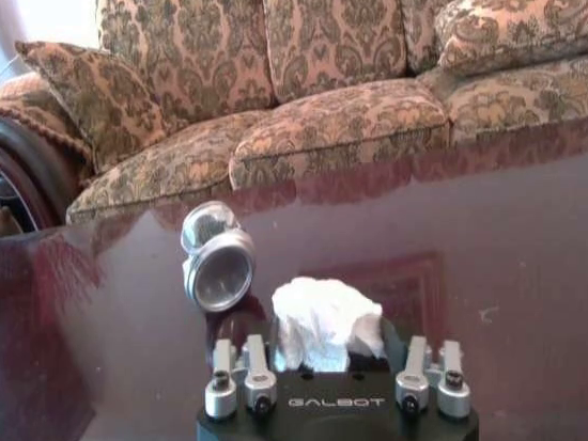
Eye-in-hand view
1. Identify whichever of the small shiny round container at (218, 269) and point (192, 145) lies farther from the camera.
point (192, 145)
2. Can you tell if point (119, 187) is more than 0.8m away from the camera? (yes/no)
yes
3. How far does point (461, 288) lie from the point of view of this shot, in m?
about 0.25m
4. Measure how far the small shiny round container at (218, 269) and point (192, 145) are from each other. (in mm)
about 864mm
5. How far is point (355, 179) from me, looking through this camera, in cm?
about 44cm
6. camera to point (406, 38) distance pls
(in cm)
about 131cm
